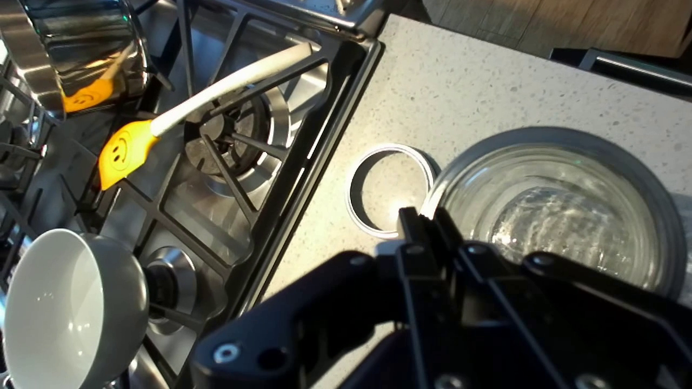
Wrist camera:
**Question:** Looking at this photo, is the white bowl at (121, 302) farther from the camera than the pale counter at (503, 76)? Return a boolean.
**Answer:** True

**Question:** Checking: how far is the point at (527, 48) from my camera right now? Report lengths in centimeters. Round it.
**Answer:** Around 115 cm.

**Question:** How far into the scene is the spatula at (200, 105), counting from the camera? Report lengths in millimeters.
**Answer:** Estimated at 433 mm.

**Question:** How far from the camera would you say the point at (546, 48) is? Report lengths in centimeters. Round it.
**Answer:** About 112 cm.

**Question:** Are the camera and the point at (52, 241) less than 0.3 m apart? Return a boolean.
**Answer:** False

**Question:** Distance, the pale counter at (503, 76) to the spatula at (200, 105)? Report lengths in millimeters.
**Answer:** I'd say 309 mm.

